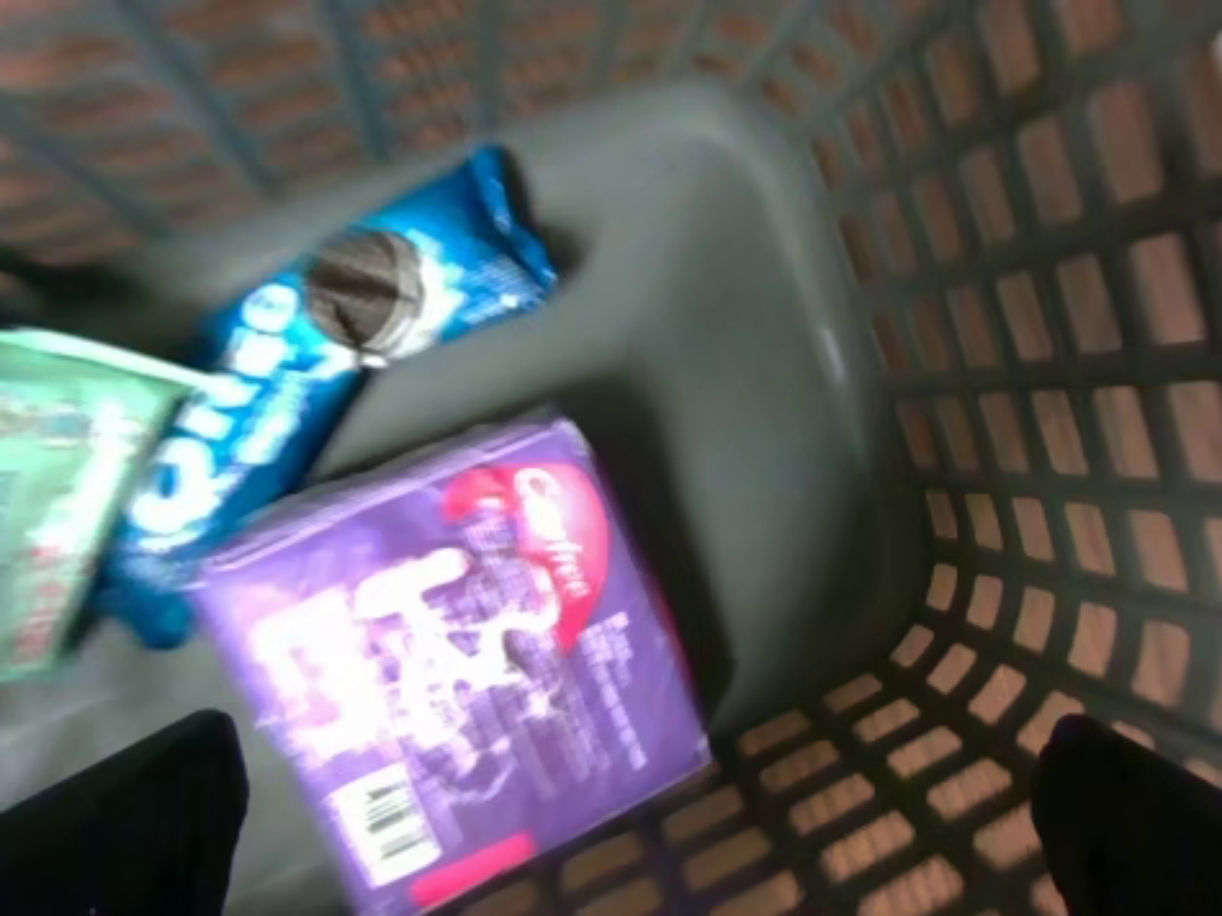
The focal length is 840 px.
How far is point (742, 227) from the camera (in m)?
0.31
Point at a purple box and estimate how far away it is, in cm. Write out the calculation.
Position in the image: (430, 608)
Opposite edges: (366, 476), (552, 849)
Span in pixels = √((552 - 366)² + (849 - 476)²) = 417 px
Physical span ≈ 12.6 cm
Depth = focal length × physical span / span in pixels = 840 × 12.6 / 417 = 25.4 cm
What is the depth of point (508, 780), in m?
0.25
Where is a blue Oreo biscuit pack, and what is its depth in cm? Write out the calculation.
Position in the image: (436, 268)
Opposite edges: (100, 570), (509, 185)
Span in pixels = √((509 - 100)² + (570 - 185)²) = 562 px
Physical span ≈ 17.5 cm
Depth = focal length × physical span / span in pixels = 840 × 17.5 / 562 = 26.2 cm
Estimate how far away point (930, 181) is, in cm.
24.9
